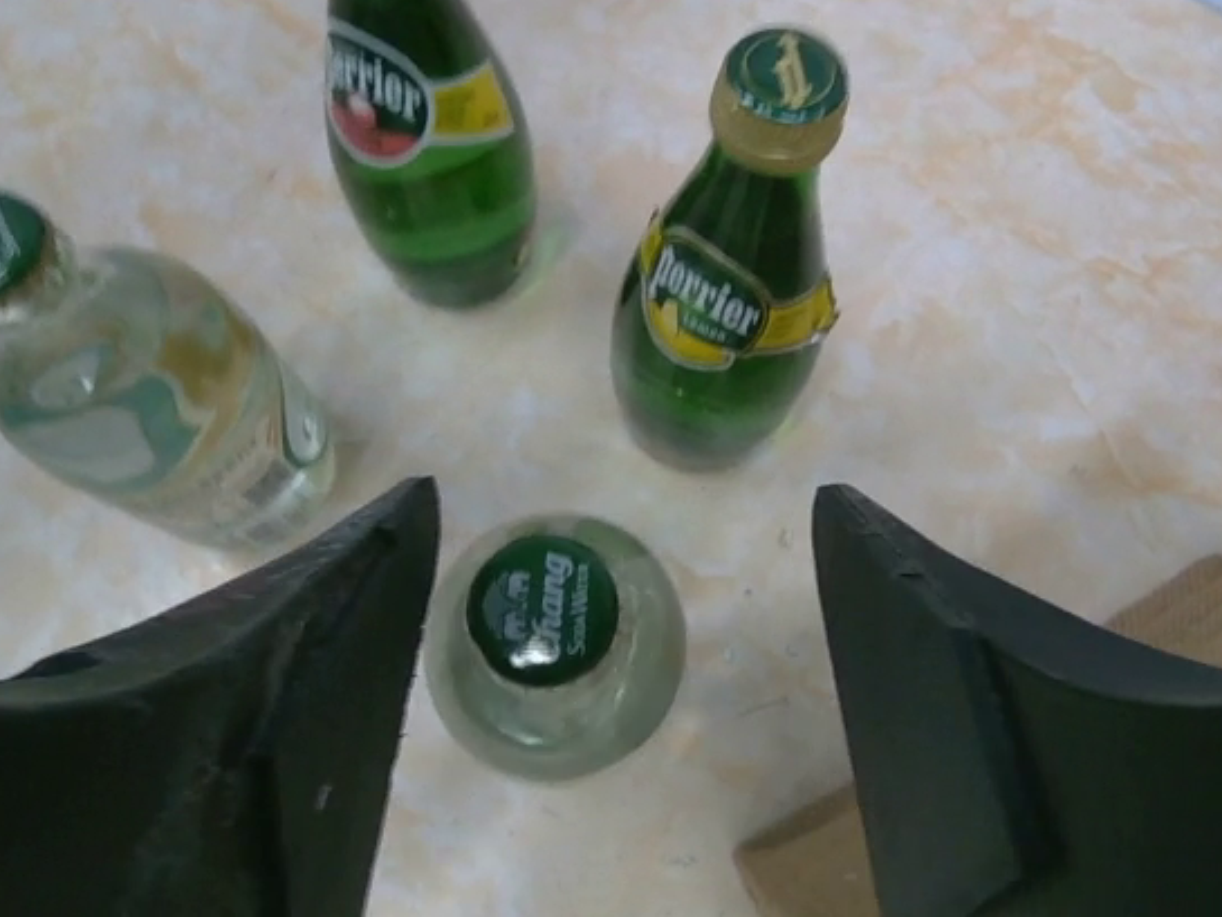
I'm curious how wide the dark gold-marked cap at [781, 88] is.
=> 27 mm
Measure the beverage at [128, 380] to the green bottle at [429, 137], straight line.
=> 106 mm
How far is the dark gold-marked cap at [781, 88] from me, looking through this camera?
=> 173 mm
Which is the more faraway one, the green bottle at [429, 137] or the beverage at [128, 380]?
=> the green bottle
